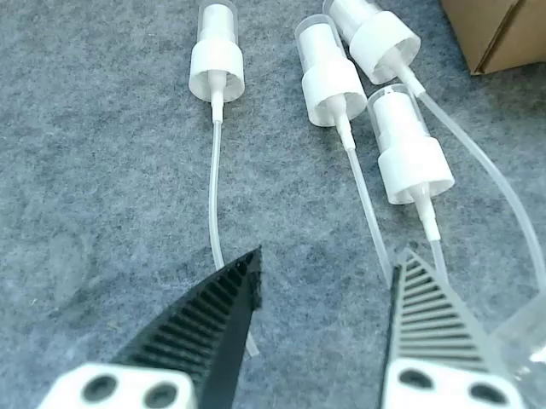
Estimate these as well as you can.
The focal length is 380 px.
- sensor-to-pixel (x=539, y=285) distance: 13.4 cm
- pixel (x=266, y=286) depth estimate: 14.8 cm
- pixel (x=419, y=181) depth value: 13.3 cm
